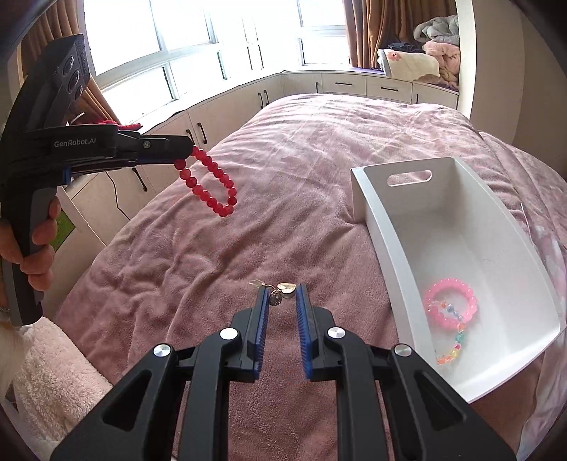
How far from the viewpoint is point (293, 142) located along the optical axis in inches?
20.18

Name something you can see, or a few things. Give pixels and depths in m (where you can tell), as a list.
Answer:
- white bin (386, 227): 0.195 m
- pink bead bracelet (448, 305)
- gold heart earring (285, 288): 0.129 m

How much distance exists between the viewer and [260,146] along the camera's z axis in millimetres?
520

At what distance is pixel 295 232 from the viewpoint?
0.332 m

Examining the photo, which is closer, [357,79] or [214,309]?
[214,309]

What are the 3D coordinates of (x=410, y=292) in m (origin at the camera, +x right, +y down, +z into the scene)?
(0.099, 0.044, 0.145)

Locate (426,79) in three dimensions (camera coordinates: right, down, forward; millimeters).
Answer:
(1029, -1124, 999)

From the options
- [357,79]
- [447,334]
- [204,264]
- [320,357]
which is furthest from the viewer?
[357,79]

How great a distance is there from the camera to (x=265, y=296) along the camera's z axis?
0.111 metres

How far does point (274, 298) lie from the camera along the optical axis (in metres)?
0.127

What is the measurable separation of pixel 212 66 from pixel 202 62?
0.415 feet

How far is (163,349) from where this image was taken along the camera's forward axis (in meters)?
0.062

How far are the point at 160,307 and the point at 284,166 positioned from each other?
14.03 inches

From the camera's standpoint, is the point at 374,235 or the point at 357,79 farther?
the point at 357,79

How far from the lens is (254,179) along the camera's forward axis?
0.427 meters

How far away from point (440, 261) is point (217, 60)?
2.368 m

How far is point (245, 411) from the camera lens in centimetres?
18.0

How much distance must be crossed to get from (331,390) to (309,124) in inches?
24.34
